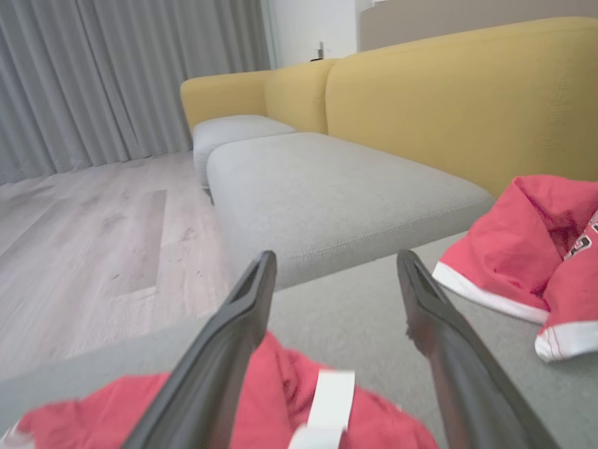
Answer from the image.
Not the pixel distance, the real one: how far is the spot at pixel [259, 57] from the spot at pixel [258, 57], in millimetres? About 13 mm
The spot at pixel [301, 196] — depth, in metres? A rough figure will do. About 0.66 m
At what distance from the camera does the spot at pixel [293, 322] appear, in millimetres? About 300 mm
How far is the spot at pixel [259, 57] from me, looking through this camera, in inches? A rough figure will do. About 128 in
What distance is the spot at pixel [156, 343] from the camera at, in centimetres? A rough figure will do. About 31 cm
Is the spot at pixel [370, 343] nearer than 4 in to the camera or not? No
